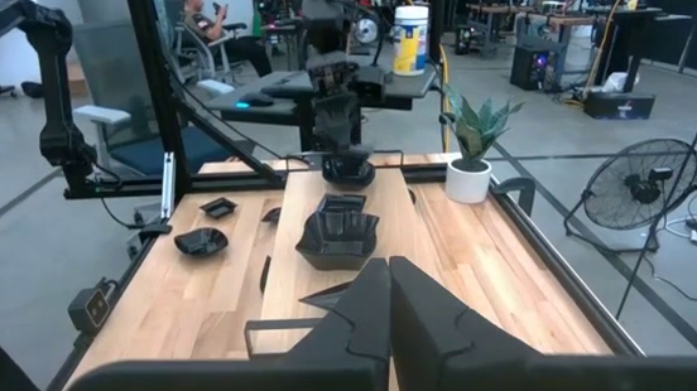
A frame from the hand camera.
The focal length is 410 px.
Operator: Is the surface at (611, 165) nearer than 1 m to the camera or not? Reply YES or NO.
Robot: NO
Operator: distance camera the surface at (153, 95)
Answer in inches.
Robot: About 33.8 in
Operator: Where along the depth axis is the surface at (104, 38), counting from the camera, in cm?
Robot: About 188.2 cm
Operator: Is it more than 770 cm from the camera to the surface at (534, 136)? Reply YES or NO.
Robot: NO
